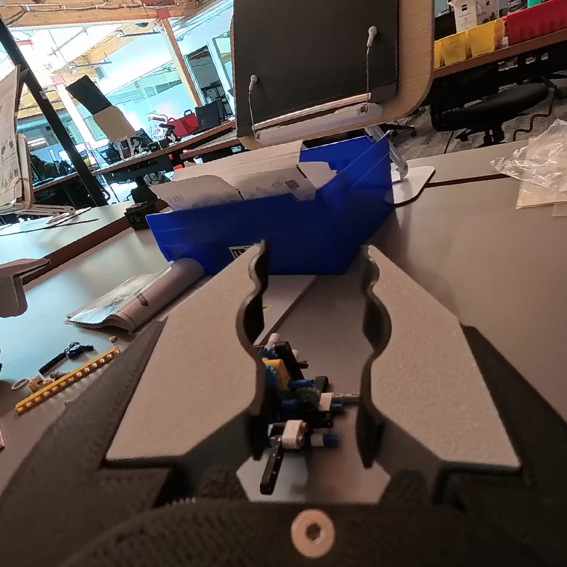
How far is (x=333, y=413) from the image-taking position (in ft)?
0.803

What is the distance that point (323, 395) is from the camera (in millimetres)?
252

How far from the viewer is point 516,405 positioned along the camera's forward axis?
6.8cm

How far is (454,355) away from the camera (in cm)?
8.0

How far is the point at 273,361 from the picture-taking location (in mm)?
225

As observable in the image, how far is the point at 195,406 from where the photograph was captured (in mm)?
74

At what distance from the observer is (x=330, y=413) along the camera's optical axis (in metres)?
0.230

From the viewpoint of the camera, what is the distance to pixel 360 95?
1.491 ft

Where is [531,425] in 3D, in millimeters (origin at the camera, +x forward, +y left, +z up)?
(65, -47, -26)

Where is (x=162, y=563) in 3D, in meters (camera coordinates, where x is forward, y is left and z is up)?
(0.049, 0.015, -0.035)

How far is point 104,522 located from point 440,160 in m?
0.706

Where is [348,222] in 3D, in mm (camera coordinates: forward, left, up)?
(401, -77, 69)

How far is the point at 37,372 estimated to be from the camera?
45.8 centimetres
